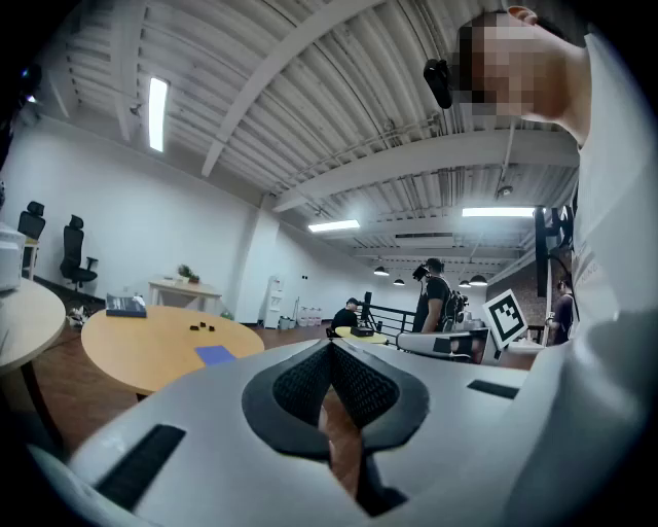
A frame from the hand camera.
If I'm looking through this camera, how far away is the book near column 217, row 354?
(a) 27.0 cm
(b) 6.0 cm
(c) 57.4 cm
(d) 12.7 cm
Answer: c
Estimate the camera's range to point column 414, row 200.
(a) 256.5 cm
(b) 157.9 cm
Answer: a
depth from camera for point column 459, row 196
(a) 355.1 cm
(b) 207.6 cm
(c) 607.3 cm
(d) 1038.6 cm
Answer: b
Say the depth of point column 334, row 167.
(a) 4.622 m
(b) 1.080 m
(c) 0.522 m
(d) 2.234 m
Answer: d
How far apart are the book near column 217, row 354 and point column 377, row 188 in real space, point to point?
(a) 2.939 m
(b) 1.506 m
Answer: a
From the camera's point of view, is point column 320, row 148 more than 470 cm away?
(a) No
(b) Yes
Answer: a
